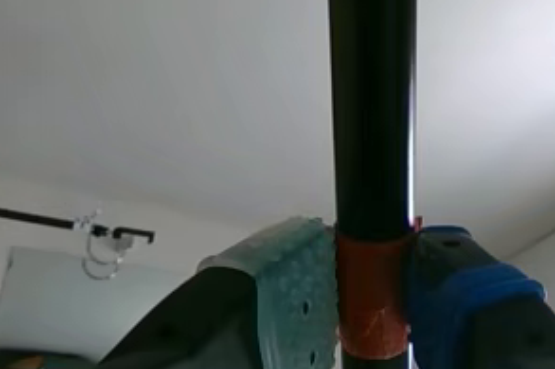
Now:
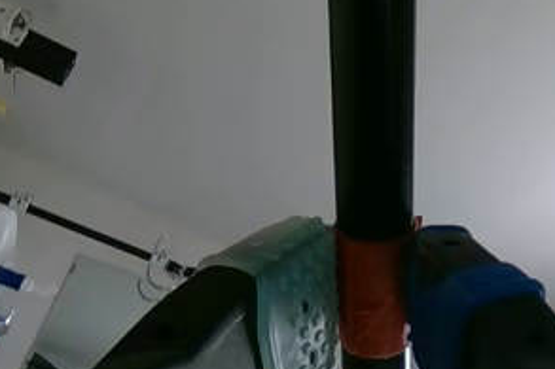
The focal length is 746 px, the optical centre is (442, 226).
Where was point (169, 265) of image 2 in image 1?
[95, 230]
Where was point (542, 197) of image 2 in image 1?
[465, 85]
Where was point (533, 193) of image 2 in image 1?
[455, 83]
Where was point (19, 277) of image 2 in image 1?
out of view
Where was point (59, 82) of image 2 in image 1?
out of view
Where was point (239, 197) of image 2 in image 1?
[162, 153]
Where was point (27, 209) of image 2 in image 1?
out of view
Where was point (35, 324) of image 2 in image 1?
out of view
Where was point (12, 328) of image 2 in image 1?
out of view
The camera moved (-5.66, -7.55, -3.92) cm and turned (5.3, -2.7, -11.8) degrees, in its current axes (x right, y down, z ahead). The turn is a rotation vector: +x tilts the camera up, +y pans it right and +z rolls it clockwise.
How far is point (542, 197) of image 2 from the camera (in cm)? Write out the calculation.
Match in image 1: (465, 85)
Lens distortion: small
Without the rotation = (465, 85) rotated by (-5.3, 2.7, 11.8) degrees = (521, 166)
Shift in y = 166 - 197 = -31 px
Pixels from centre = 166 - 226 = -60 px
Depth = (focal length * move down - pixels from centre * move ahead) / shift = (746 * (-7.55) - (-60) * (-3.92)) / (-31) = (-5632.3 - 235.2) / (-31) = -5867.5 / (-31) = 189.3 cm
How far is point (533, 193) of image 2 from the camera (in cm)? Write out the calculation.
Match in image 1: (455, 83)
Lens distortion: small
Without the rotation = (455, 83) rotated by (-5.3, 2.7, 11.8) degrees = (511, 162)
Shift in y = 162 - 193 = -31 px
Pixels from centre = 162 - 226 = -64 px
Depth = (focal length * move down - pixels from centre * move ahead) / shift = (746 * (-7.55) - (-64) * (-3.92)) / (-31) = (-5632.3 - 250.88) / (-31) = -5883.18 / (-31) = 189.8 cm
